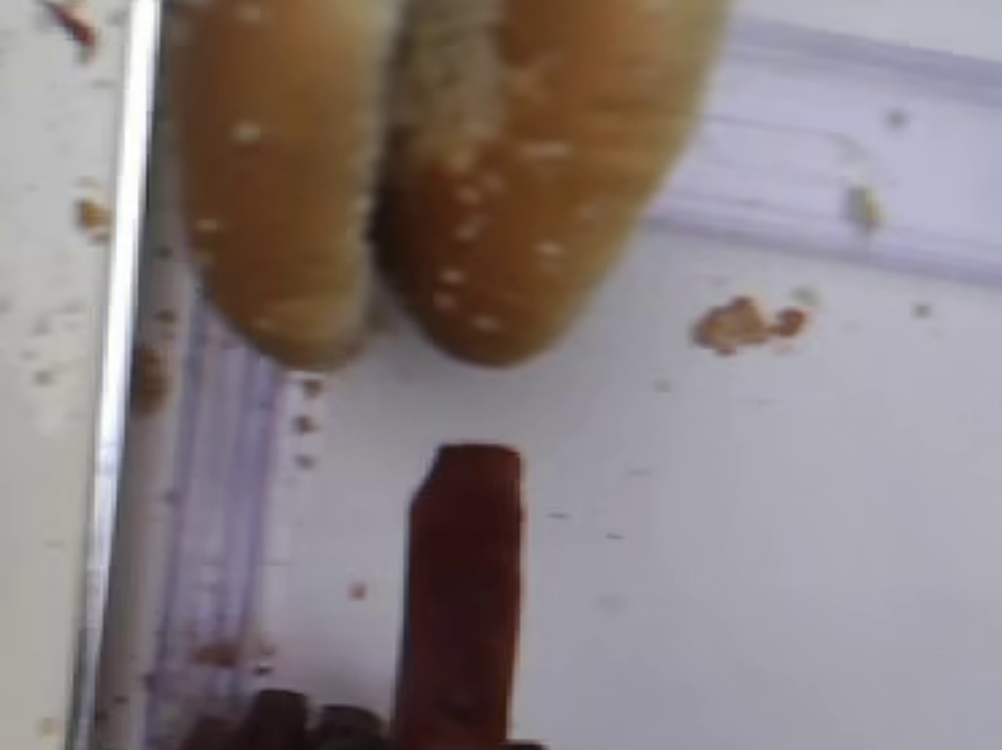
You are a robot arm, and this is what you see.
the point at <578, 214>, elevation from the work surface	7.5 centimeters.
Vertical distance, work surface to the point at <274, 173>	8.6 centimeters.
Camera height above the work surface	22.5 centimeters.
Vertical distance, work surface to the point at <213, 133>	8.6 centimeters.
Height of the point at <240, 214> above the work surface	8.3 centimeters.
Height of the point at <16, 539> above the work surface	0.0 centimeters.
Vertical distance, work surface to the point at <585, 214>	7.5 centimeters.
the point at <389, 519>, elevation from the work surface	0.0 centimeters.
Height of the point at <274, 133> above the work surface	8.9 centimeters.
